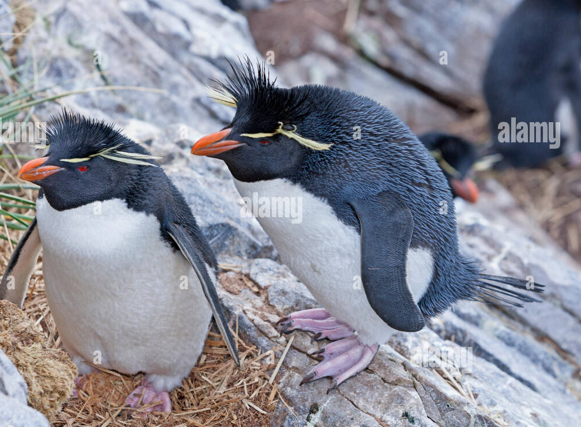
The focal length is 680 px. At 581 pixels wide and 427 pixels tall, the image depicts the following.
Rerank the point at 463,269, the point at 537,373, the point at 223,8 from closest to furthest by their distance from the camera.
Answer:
the point at 463,269, the point at 537,373, the point at 223,8

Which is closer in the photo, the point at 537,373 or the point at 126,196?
the point at 126,196

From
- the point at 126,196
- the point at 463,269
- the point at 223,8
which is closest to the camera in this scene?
the point at 126,196

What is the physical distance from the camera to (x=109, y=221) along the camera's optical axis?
212cm

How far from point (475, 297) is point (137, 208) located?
138 cm

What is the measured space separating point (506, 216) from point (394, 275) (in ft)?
13.9

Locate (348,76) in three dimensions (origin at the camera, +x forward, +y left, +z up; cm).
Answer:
(701, -59, 140)

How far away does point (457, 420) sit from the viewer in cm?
236

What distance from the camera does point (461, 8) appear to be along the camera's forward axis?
24.2ft

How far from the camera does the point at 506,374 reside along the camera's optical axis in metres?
2.99

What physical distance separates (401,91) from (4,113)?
4920mm

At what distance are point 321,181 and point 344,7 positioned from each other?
5.70 meters

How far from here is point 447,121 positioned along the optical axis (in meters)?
7.35

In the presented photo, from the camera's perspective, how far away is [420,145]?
95.8 inches

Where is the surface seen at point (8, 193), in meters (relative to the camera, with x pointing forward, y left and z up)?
(3.09, 1.29, 0.09)

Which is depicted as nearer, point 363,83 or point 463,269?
point 463,269

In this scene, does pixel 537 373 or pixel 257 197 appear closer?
pixel 257 197

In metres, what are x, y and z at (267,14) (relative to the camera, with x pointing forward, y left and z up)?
(7.29, 0.24, 2.12)

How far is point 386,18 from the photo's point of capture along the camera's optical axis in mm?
7340

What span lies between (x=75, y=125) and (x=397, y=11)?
577 cm

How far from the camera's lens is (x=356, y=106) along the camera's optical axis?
235cm

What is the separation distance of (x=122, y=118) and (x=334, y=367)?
76.3 inches

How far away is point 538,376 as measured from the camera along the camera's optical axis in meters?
3.23
